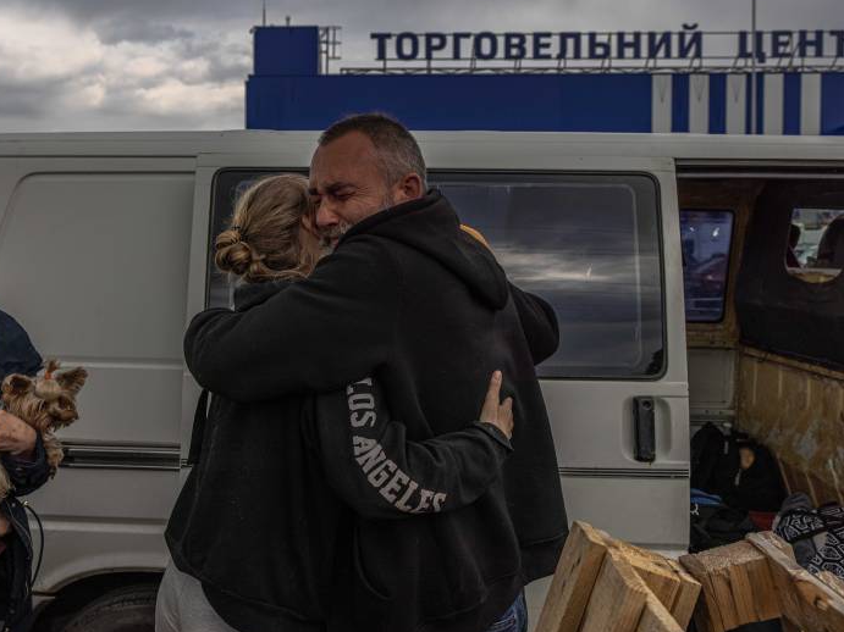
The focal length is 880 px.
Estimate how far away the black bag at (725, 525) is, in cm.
353.9
